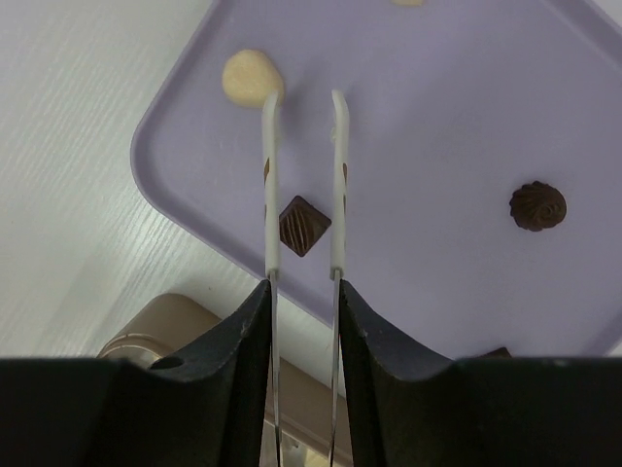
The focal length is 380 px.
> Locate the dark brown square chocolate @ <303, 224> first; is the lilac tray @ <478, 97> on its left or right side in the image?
right
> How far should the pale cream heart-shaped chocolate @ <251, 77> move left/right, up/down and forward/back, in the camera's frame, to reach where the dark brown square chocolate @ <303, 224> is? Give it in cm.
2.7 centimeters right, then 7.5 centimeters down, then 1.8 centimeters forward
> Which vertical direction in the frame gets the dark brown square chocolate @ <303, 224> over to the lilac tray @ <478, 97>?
up
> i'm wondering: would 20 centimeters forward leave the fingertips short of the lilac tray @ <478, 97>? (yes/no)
no
